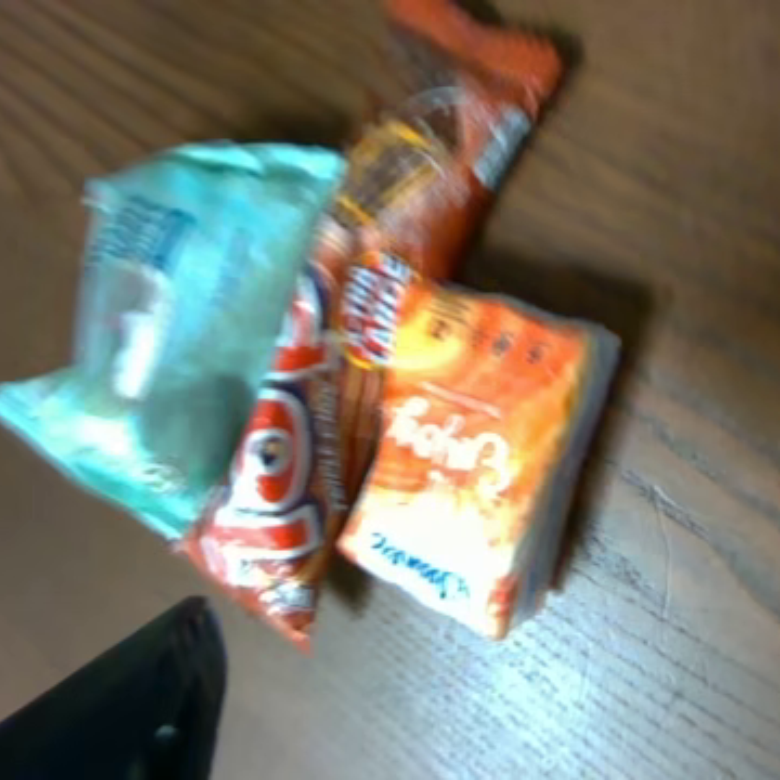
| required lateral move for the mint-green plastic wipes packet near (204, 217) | left |
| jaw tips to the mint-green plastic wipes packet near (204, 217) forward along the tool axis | 0.111 m |
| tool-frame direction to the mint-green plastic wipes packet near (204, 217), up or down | up |
